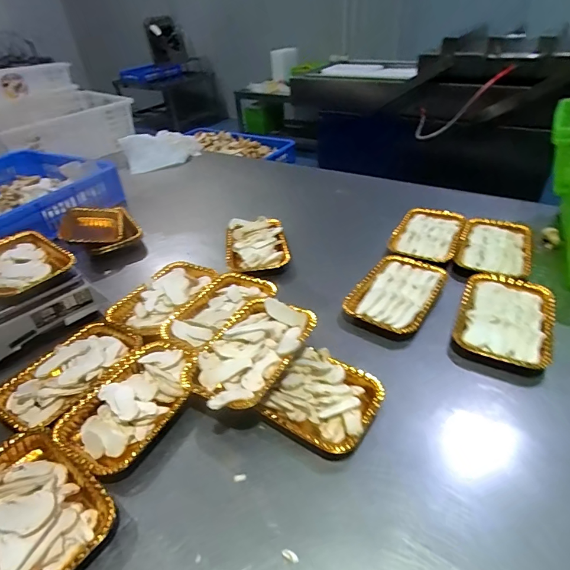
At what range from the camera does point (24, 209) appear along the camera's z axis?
84.2 cm

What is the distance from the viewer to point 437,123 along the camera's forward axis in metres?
1.844

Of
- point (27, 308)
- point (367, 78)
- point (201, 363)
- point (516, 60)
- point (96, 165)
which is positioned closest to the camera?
point (201, 363)

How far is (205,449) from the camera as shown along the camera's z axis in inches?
18.13

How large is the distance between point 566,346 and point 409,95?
63.59 inches

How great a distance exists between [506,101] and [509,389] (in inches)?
63.21

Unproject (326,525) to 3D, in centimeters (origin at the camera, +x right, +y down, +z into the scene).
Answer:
(4.1, 24.0, 38.4)

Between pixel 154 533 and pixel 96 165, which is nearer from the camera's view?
pixel 154 533

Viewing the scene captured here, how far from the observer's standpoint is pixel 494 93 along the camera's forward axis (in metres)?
1.622

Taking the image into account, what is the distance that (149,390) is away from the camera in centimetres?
50.2

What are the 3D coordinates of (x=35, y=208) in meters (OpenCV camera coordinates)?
(-0.553, -0.170, 0.856)

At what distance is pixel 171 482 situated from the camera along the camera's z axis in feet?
1.419

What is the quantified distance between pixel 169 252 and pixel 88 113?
2.610 feet

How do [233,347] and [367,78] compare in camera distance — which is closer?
[233,347]

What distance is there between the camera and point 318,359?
53.3 cm

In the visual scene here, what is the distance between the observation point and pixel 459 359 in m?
0.546

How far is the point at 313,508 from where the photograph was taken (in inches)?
15.67

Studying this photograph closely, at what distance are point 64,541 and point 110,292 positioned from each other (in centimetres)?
46.3

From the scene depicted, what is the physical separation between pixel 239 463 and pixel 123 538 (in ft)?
0.437

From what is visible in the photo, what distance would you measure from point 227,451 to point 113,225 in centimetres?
69.1

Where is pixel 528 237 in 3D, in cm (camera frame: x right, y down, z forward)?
(47.6, -9.2, 75.3)

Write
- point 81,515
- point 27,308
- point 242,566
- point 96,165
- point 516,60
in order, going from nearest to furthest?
point 242,566 < point 81,515 < point 27,308 < point 96,165 < point 516,60

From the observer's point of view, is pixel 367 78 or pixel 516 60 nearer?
pixel 516 60
